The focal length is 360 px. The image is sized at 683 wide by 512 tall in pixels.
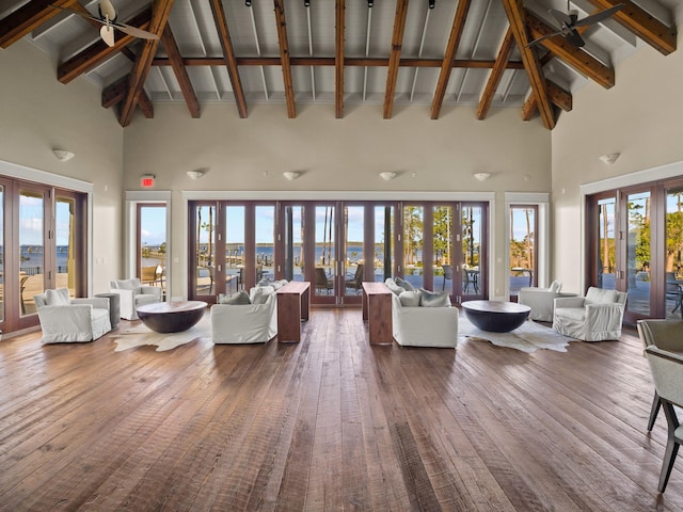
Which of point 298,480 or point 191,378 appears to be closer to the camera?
point 298,480

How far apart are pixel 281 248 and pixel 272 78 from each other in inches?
145

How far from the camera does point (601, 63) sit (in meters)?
6.40

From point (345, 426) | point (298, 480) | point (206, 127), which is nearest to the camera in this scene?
point (298, 480)

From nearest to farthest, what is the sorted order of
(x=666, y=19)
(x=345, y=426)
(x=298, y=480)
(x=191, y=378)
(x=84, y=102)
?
1. (x=298, y=480)
2. (x=345, y=426)
3. (x=191, y=378)
4. (x=666, y=19)
5. (x=84, y=102)

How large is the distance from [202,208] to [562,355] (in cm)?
752

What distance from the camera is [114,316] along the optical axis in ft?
19.6

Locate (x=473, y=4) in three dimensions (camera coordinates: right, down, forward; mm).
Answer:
(2282, -4351, 6289)

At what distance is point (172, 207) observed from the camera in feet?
27.0

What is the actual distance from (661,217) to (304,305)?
6.06 metres

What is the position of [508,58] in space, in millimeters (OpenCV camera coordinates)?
(3175, -3763, 6906)

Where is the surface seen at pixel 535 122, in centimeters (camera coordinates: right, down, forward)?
(441, -305, 827)

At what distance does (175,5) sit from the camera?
6.28m

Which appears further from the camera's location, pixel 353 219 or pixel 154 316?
pixel 353 219

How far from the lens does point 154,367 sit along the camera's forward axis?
4.15 meters

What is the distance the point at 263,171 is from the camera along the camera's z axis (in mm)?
8227

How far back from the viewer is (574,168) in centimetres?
755

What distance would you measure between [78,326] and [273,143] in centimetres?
518

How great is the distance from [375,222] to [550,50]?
466cm

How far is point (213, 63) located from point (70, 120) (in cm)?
277

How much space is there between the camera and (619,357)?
4.57 m

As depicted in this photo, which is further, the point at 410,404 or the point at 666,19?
the point at 666,19

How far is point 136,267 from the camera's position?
8398 mm
